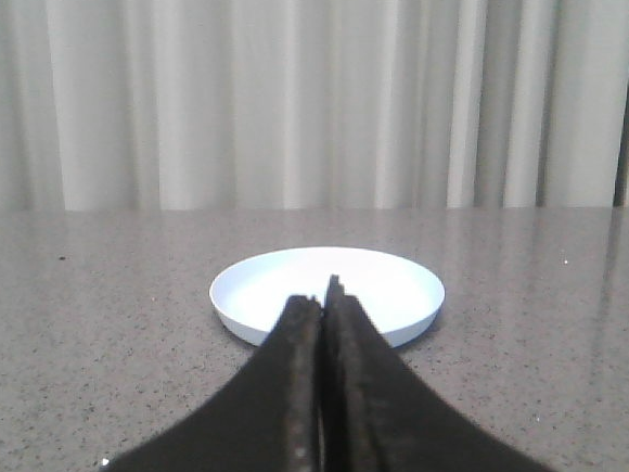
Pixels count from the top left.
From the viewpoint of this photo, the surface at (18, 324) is 41.1 cm away.
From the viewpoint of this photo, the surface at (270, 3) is 69.5 cm away.
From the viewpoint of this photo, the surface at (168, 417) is 29.7 cm away.
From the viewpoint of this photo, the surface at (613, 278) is 49.3 cm away.
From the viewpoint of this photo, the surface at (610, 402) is 30.7 cm away.
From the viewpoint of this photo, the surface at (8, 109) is 73.6 cm away.
